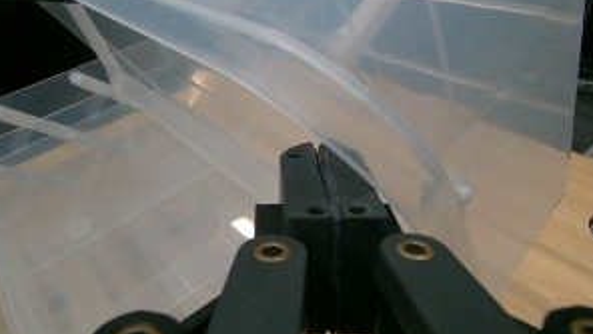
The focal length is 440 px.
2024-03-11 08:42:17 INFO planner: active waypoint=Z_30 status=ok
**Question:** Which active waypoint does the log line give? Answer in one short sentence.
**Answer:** The active waypoint is Z_30.

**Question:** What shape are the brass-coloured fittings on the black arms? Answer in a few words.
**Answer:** Round, like rings

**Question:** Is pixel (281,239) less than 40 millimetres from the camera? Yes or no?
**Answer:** no

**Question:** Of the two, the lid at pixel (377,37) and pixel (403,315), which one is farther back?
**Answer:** the lid at pixel (377,37)

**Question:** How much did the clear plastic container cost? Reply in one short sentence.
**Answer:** The photo can't tell me what the container cost.

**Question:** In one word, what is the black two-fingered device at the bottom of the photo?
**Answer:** Gripper

